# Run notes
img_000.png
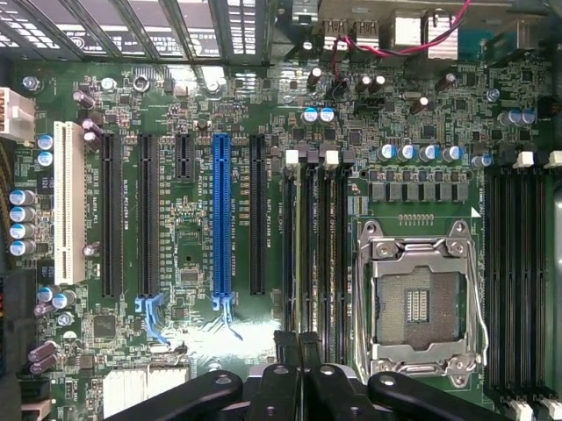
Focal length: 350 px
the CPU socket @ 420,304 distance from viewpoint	20.8 cm
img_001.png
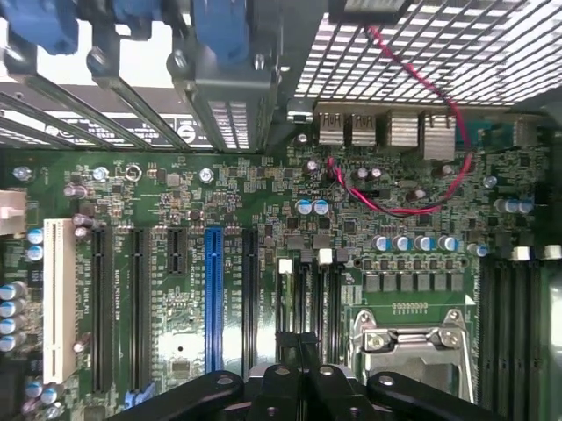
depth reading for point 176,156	19.7 cm
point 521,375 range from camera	21.1 cm
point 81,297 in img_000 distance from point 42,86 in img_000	12.1 cm
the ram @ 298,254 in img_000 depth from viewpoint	20.0 cm
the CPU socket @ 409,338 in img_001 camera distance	20.3 cm
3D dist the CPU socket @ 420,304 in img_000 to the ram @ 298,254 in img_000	8.0 cm
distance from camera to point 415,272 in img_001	20.8 cm
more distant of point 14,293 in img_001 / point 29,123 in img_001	point 14,293 in img_001
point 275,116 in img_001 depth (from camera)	18.4 cm
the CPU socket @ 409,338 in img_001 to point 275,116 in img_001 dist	15.0 cm
